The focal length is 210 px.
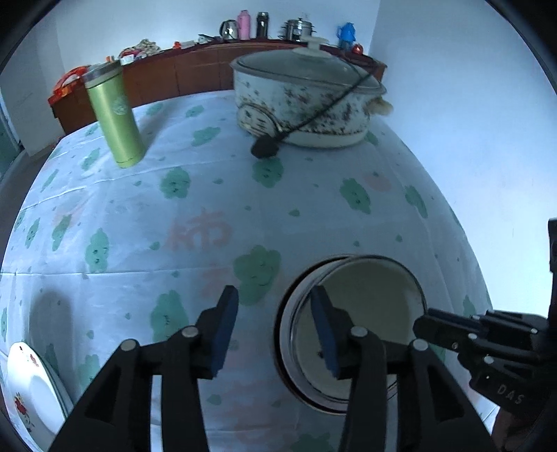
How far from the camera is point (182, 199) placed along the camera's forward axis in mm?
257

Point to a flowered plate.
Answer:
(31, 389)

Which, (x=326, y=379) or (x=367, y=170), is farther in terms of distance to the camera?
(x=367, y=170)

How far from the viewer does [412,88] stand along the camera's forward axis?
1.197 meters

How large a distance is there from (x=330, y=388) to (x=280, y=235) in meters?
0.167

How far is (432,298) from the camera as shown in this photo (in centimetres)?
21.1

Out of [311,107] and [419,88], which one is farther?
[419,88]

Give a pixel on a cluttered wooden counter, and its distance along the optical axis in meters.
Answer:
(195, 70), 1.352 meters

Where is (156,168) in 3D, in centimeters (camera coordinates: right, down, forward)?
(-18.2, -10.9, 28.6)

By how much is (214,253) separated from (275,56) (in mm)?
341

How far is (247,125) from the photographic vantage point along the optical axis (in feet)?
1.033

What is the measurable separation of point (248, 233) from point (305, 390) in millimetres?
171

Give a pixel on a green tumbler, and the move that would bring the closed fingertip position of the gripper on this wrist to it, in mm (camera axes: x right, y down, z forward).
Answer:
(117, 118), offset (-231, -212, 85)

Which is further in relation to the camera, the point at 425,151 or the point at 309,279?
the point at 425,151

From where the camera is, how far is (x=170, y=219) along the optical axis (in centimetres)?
24.0

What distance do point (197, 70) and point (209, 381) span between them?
2103 mm

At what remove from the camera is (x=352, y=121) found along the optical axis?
0.912 ft

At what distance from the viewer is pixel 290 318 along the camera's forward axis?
0.438 ft

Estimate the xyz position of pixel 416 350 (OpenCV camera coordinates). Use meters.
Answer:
(0.057, 0.045, 0.062)

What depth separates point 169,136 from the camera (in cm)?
33.2

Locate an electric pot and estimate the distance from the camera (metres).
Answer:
[303, 101], 0.246 metres

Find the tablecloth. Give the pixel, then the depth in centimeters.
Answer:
[313,209], 26.3 centimeters
